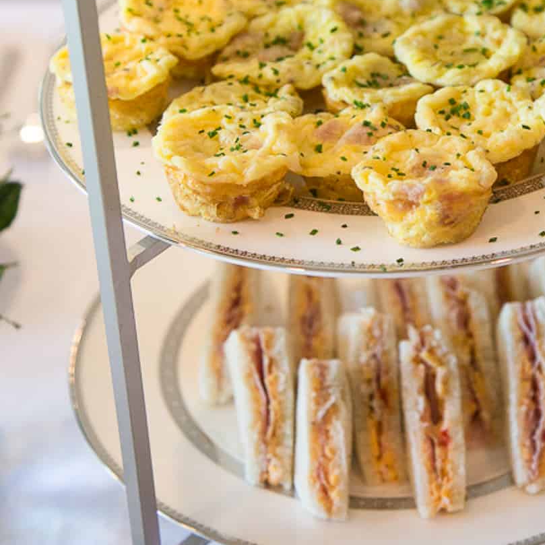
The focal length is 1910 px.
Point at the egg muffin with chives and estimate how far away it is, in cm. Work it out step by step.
Pixel: (427, 186)
Opposite edges: (351, 170), (488, 199)
Size in pixels = √((488 − 351)² + (199 − 170)²) = 140 px
Actual size ≈ 5.0 cm
Depth = focal length × actual size / size in pixels = 1910 × 5.0 / 140 = 68.2 cm
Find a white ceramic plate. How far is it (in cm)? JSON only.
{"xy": [366, 237], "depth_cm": 69.8}
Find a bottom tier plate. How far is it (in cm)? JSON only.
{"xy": [386, 521], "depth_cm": 77.0}
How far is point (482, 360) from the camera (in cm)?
82.9
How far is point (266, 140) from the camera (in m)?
0.72
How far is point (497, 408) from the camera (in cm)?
82.5
